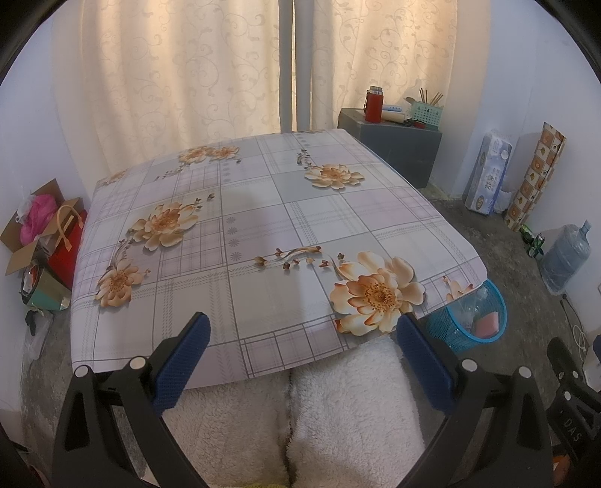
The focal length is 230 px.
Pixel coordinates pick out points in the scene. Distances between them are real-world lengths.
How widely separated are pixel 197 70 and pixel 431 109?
119.0cm

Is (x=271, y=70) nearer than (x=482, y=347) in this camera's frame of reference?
No

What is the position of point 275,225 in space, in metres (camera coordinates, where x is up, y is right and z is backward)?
(0.034, -0.034, -0.309)

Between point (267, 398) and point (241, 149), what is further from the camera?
point (241, 149)

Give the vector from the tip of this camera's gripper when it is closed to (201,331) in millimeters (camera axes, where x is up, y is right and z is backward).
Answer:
(-2, -45, 37)

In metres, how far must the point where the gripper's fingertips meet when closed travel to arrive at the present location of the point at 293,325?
0.087

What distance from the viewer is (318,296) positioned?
0.760 feet

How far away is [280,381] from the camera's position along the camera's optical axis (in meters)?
0.196

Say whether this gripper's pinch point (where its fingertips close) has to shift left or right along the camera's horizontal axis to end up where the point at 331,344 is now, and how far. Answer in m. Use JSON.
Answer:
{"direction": "right", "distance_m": 0.029}

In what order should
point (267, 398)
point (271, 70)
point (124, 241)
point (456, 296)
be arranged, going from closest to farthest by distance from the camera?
point (267, 398) < point (456, 296) < point (124, 241) < point (271, 70)

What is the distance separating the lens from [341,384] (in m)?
0.183

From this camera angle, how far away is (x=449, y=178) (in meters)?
1.155

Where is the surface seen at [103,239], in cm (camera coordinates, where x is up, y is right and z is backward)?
(1.9, -34.5, -29.3)

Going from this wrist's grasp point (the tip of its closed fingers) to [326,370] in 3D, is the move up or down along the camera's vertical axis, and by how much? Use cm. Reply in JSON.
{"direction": "down", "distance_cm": 7.5}

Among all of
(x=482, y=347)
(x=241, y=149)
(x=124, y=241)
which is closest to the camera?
(x=124, y=241)

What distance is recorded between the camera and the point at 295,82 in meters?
0.901

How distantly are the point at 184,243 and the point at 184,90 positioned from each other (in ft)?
3.170

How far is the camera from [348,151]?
47.9cm

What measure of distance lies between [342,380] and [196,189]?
37.8cm

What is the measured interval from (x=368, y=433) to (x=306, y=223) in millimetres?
263

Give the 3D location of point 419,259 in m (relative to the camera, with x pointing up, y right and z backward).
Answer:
(-0.011, 0.152, -0.264)

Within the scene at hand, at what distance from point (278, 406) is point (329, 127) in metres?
1.193

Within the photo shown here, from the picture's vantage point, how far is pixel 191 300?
22.5 cm

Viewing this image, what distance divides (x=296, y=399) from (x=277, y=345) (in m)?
0.059

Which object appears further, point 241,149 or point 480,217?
point 480,217

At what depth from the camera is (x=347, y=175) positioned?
41.0 cm

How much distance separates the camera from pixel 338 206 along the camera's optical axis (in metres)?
0.340
